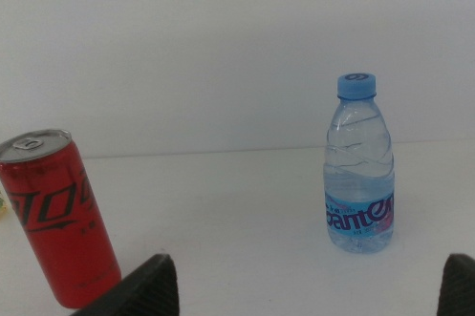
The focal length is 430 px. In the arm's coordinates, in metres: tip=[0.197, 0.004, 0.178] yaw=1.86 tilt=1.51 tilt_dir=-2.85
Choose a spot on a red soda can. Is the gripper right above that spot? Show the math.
Red soda can: pixel (53, 229)
Where the gripper would land: below the image
Error right in the image ≈ -0.190 m
Error up in the image ≈ 0.188 m
Image right, in the arm's axes = (cos(yaw), sin(yaw)) = (cos(1.86), sin(1.86)) = (-0.285, 0.958)
Image up, in the arm's axes = (-sin(yaw), cos(yaw)) = (-0.958, -0.285)
Move = error right × image right + error up × image up = -0.190 × (-0.285, 0.958) + 0.188 × (-0.958, -0.285) = (-0.126, -0.236) m
New position = tip + move = (0.197, 0.004) + (-0.126, -0.236) = (0.071, -0.232) m
Length of the move = √((-0.126)² + (-0.236)²) = 0.268 m
Lined up (within 0.02 m)? 0.268 ≥ 0.02, so no
